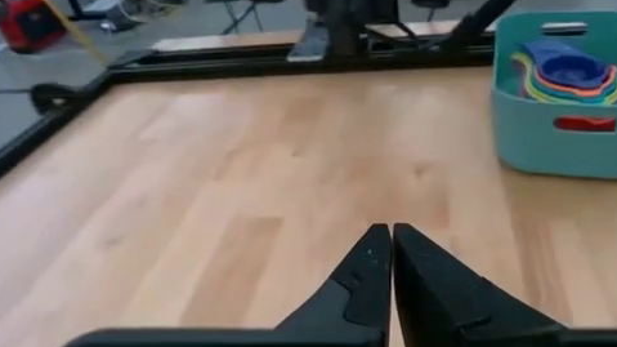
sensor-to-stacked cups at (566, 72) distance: 33.9 cm.
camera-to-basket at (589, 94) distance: 30.4 cm.
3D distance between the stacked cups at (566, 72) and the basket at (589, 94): 4.3 cm.
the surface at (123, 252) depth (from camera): 37.1 cm.
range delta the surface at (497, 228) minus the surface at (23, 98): -280.9 cm.
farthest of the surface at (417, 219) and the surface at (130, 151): The surface at (130, 151).
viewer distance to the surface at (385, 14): 35.4 cm.
